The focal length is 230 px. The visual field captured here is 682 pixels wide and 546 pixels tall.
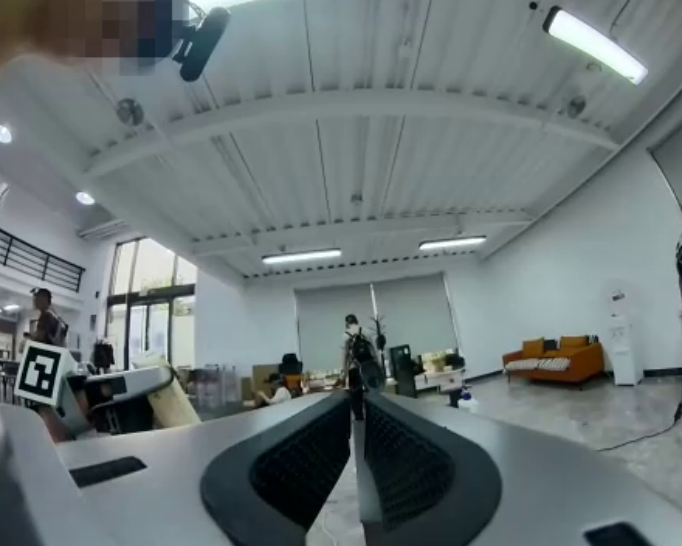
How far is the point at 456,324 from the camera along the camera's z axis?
4743mm

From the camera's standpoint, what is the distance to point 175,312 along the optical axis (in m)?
5.288

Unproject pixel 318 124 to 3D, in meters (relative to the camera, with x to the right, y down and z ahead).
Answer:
(-0.201, -1.234, 1.770)

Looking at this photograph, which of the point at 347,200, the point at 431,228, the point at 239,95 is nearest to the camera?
the point at 239,95

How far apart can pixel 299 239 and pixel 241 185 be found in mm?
1233

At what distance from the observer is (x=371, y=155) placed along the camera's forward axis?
7.069 ft

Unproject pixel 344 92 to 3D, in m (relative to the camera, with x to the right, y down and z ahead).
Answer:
(0.010, -1.326, 1.474)

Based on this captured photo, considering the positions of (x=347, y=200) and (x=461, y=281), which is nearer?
(x=347, y=200)

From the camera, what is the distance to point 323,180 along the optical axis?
246.2 cm

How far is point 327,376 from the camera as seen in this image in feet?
15.210

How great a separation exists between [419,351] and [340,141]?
4.380 meters

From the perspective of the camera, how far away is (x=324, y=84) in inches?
56.34

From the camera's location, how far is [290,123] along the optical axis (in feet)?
5.646

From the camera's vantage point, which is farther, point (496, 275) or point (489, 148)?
point (496, 275)

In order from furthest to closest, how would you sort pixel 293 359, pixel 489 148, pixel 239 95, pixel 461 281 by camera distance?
pixel 461 281 → pixel 293 359 → pixel 489 148 → pixel 239 95

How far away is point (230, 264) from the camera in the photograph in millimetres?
4348

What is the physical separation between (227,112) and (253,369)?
4.535 meters

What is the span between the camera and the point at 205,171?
2071 millimetres

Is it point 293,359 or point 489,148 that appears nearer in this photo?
point 489,148

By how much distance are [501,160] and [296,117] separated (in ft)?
7.590

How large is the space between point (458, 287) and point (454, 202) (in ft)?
8.399

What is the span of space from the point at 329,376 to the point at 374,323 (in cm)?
147.4

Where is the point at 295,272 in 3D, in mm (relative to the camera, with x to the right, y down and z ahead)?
(-1027, -17, 5211)
